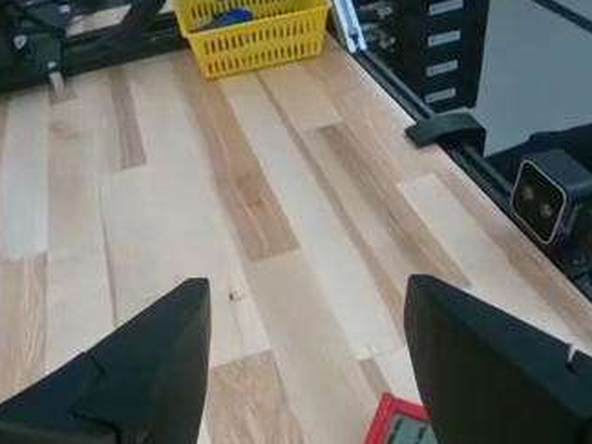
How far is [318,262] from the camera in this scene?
404mm

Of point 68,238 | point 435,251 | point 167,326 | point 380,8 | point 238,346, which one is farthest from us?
point 380,8

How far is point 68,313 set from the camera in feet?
1.275

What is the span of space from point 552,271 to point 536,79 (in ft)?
6.828

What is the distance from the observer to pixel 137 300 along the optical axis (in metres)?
0.392

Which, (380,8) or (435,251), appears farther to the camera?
(380,8)

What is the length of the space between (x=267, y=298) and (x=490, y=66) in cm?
221.2

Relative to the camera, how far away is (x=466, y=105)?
0.867 m

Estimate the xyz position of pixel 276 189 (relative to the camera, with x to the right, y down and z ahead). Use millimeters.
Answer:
(-16, -26, 468)

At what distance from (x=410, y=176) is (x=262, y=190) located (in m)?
0.116

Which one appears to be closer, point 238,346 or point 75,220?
point 238,346

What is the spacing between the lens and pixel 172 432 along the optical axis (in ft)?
0.251

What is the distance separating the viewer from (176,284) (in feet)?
1.315

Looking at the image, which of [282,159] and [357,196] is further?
[282,159]

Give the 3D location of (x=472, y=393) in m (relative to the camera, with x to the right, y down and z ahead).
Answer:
(0.024, 0.023, 0.083)

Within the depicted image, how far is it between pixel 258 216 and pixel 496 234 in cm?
16.8

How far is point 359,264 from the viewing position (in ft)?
1.309

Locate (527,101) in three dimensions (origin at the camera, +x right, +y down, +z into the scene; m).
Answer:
(0.820, -0.431, 2.138)

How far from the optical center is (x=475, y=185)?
0.450 meters

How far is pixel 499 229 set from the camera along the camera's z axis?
1.354 ft

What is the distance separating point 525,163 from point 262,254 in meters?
0.182

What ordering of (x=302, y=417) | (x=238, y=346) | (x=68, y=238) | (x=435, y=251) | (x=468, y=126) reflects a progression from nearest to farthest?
(x=302, y=417) → (x=238, y=346) → (x=435, y=251) → (x=68, y=238) → (x=468, y=126)
